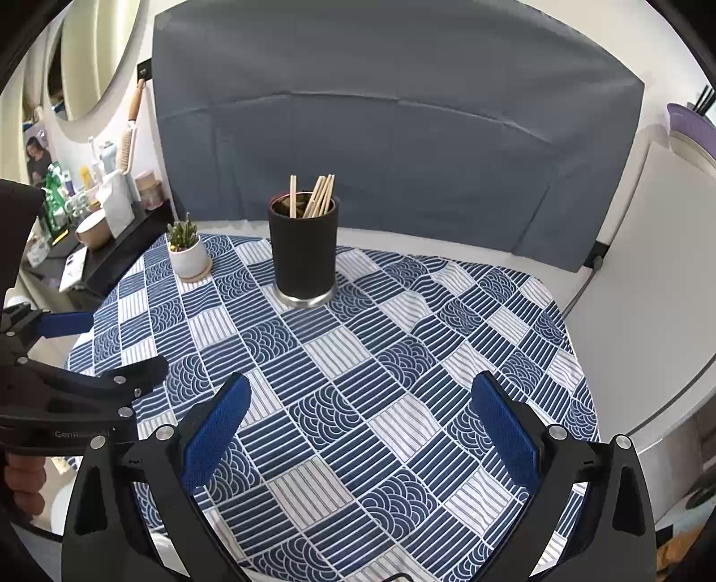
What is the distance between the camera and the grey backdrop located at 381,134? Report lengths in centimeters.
~47.7 centimeters
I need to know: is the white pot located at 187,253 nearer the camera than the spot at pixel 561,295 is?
Yes
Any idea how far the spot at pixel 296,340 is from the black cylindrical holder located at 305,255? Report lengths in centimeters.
~12.8 centimeters
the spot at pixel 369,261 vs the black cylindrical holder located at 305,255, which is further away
The spot at pixel 369,261
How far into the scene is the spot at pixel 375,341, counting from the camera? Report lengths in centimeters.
~41.8 centimeters
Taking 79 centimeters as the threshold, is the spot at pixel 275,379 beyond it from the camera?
No
